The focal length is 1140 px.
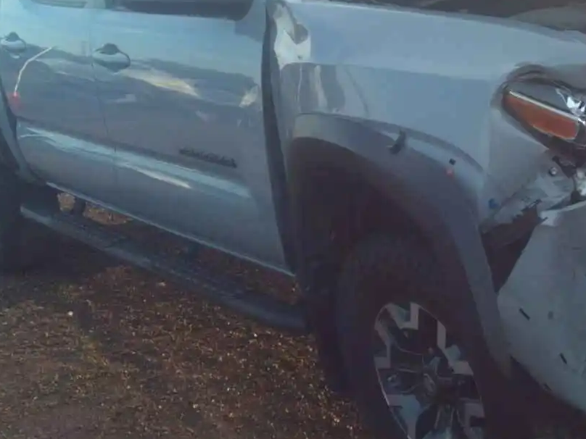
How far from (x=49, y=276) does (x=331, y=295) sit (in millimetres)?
3277

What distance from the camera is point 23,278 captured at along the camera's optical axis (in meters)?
6.42

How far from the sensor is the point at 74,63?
4.78 metres

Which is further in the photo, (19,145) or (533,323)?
(19,145)

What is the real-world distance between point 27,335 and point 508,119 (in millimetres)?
3472

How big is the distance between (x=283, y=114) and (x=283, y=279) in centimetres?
214

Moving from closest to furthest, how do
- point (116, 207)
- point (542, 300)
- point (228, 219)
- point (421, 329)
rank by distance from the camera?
1. point (542, 300)
2. point (421, 329)
3. point (228, 219)
4. point (116, 207)

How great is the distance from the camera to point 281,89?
11.2ft

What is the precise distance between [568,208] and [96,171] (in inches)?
113

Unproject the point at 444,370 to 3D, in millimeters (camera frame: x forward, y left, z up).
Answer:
(3012, -403, -402)

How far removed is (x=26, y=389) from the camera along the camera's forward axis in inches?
189

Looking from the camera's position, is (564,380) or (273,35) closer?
(564,380)

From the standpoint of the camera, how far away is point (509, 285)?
2552 millimetres

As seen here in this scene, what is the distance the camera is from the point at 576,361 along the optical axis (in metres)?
2.47

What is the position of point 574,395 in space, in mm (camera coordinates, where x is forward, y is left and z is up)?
(2510, -629, -397)

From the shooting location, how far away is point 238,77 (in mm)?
3675

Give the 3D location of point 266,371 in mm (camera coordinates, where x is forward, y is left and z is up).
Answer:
(4586, 101, -606)

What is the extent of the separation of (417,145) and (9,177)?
3647 millimetres

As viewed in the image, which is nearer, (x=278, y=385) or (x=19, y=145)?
(x=278, y=385)

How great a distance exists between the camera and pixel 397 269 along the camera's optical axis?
2.99 m

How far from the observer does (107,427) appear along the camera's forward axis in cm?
430

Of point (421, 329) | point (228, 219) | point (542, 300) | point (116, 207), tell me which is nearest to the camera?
point (542, 300)

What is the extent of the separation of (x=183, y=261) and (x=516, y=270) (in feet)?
6.96
